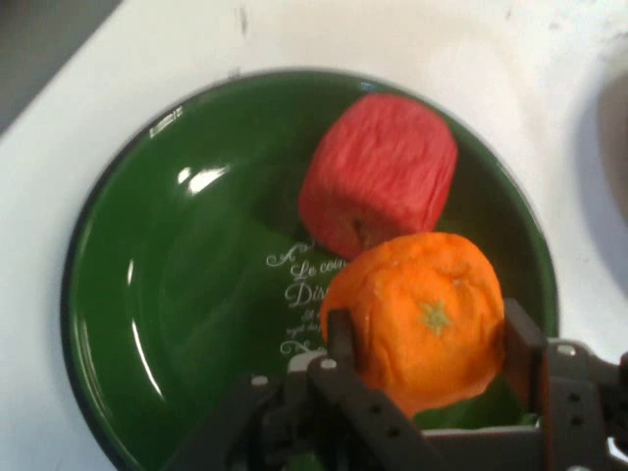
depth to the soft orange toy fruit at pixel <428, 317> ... 6.5 inches
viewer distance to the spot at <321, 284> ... 11.8 inches
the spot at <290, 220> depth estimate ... 12.2 inches
